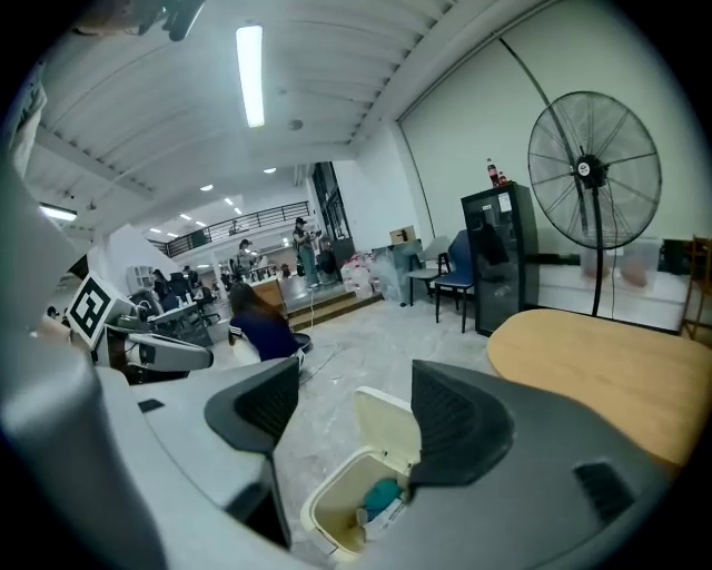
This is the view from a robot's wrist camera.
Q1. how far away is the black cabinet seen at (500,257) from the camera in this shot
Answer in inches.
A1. 33.5 inches

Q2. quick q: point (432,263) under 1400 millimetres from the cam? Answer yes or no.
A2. No

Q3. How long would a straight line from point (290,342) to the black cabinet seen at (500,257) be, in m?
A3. 1.516 metres

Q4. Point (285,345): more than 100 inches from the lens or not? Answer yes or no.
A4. No

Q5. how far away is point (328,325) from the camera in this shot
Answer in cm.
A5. 213.2 centimetres

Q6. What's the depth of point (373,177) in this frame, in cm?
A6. 261.7 centimetres

